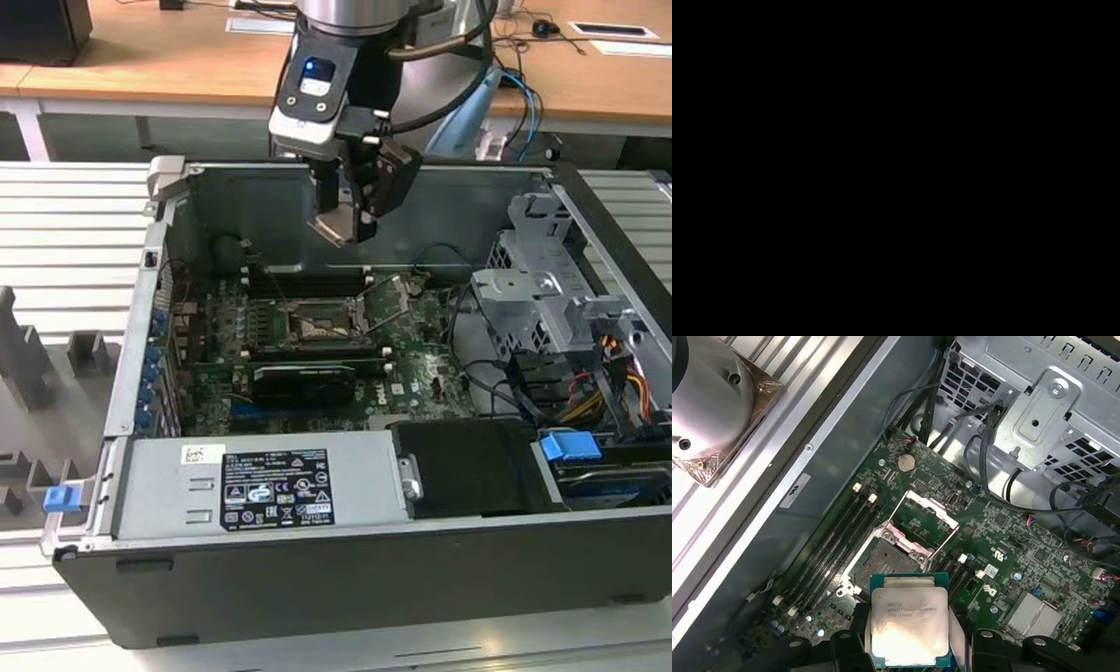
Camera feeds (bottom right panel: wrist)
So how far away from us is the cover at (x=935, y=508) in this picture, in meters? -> Approximately 0.26 m.
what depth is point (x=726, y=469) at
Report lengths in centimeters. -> Approximately 34 cm.
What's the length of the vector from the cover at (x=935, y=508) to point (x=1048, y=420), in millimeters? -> Approximately 122 mm.
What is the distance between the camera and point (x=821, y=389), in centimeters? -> Approximately 35 cm.
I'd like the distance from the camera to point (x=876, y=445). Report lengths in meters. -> Approximately 0.32 m.
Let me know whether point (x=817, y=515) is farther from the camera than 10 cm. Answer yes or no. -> Yes.
